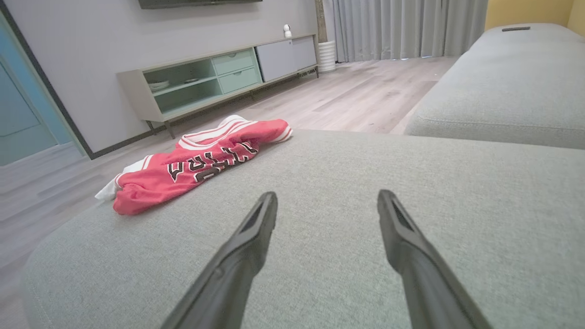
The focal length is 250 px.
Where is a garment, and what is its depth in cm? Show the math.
Pixel: (164, 174)
Opposite edges: (115, 199), (268, 120)
Apparent size = sqrt((268 - 115)**2 + (199 - 120)**2) = 172 px
True size ~ 27.0 cm
Distance from the camera = focal length * true size / apparent size = 250 * 27.0 / 172 = 39.2 cm
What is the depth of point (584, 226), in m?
0.192
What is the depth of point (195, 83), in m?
2.007
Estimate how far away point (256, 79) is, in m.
2.422
